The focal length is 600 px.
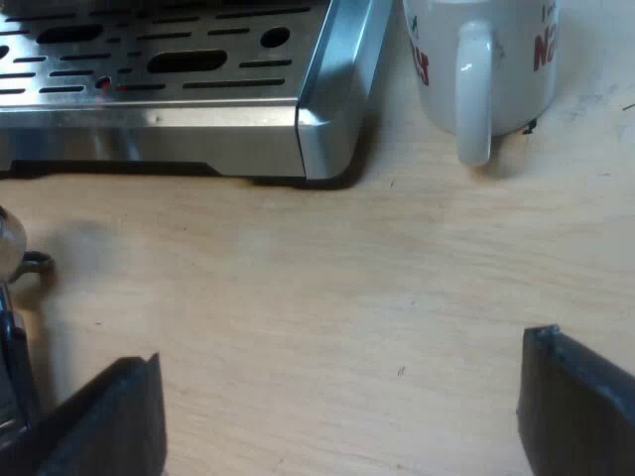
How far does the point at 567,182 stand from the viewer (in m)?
0.331

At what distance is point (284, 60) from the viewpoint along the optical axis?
35.8cm

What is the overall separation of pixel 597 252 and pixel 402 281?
0.098m

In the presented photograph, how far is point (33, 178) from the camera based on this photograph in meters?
0.446

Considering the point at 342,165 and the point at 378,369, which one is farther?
the point at 342,165

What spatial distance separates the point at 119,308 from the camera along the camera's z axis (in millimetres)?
361

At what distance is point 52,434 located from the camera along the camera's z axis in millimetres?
76

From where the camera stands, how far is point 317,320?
323 millimetres

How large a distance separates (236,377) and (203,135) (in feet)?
0.469

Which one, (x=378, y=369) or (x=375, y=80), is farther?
(x=375, y=80)

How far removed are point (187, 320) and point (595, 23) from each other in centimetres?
31.5

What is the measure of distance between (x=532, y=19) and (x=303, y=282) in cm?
17.8

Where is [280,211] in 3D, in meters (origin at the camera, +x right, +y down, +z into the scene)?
(-0.028, -0.023, 0.371)

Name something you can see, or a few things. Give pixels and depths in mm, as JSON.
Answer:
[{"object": "holder", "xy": [9, 247], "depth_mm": 333}]

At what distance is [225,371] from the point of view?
1.051 feet

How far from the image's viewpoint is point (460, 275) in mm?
317

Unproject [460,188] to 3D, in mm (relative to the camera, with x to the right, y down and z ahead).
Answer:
(77, -34, 347)

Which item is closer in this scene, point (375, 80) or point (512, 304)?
point (512, 304)
